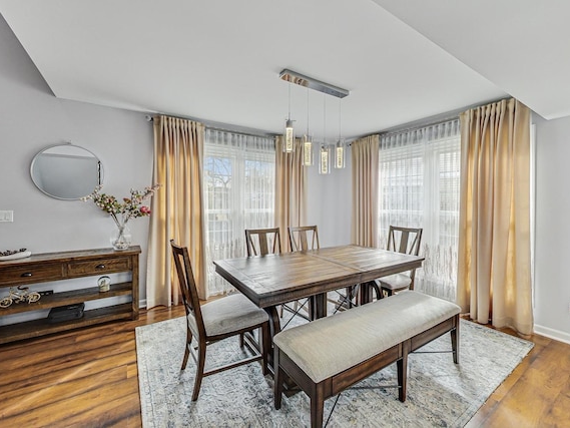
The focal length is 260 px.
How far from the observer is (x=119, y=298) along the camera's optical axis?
3261mm

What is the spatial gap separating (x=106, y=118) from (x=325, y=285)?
308 centimetres

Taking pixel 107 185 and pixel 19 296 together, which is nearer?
pixel 19 296

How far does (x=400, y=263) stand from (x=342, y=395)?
1.15 metres

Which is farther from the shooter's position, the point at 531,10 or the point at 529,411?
the point at 529,411

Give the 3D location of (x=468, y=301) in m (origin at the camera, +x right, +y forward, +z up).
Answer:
(2.11, 2.94, -1.00)

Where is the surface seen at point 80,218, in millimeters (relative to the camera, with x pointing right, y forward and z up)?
(-2266, 3041, -44)

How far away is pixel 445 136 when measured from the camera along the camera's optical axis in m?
3.17

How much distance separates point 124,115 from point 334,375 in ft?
11.4

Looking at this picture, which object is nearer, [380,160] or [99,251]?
[99,251]

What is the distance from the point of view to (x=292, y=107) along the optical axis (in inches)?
119

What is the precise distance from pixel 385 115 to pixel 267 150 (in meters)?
1.76

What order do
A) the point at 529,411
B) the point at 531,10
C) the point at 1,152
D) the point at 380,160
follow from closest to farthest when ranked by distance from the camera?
the point at 531,10 → the point at 529,411 → the point at 1,152 → the point at 380,160

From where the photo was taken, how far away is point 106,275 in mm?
3109

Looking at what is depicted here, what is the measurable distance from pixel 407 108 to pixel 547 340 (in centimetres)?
269

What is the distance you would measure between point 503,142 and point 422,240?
1.43 m

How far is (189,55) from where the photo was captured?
199cm

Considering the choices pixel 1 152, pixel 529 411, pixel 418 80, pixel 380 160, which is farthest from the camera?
pixel 380 160

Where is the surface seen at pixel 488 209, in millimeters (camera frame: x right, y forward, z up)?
(2156, 2701, 43)

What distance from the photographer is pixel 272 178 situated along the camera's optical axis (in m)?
4.17

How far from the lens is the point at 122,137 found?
322 cm

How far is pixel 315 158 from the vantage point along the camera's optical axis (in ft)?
16.4

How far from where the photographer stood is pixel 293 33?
1.66 m
